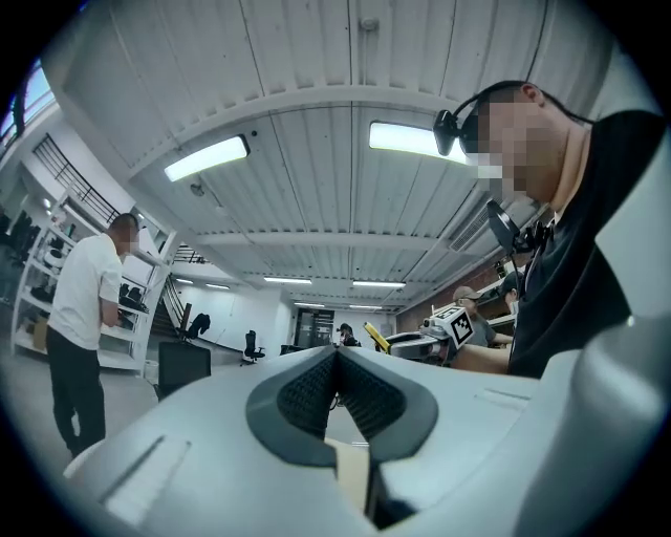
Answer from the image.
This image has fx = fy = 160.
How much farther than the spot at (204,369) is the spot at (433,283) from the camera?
~10.2 feet
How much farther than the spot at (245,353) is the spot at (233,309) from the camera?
~2.8 feet
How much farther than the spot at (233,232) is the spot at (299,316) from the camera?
~9.6 feet
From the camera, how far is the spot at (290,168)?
~5.1 feet
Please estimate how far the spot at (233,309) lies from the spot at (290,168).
~17.4 feet
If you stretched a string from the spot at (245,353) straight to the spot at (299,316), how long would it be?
~7.3 feet
